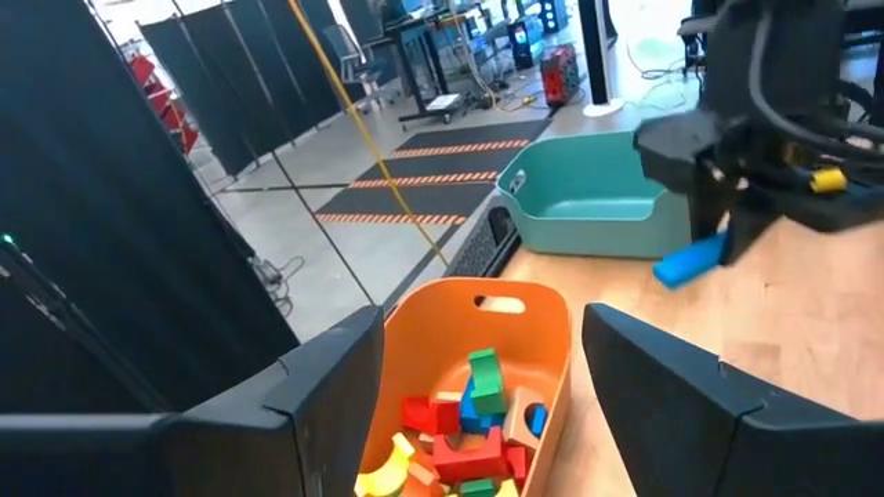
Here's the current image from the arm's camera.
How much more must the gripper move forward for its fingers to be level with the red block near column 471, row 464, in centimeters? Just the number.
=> 19.6
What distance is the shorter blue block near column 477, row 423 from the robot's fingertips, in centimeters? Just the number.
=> 36.9
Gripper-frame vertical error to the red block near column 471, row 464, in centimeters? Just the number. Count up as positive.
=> -24.1
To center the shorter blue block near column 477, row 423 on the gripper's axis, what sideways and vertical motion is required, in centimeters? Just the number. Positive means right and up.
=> 2.0, -25.7
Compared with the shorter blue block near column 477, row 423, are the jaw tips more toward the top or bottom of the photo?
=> top
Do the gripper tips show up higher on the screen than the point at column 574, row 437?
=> yes
